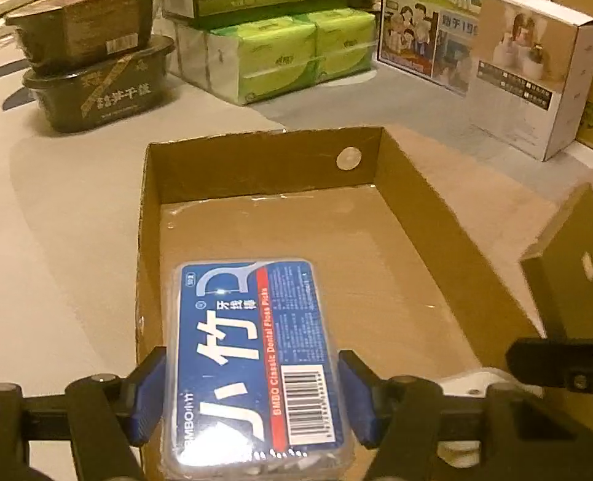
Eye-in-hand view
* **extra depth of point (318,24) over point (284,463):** 48 centimetres.
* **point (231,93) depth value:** 58 centimetres.
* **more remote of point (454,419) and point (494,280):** Point (494,280).
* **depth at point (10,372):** 27 centimetres.
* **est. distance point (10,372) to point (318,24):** 56 centimetres.
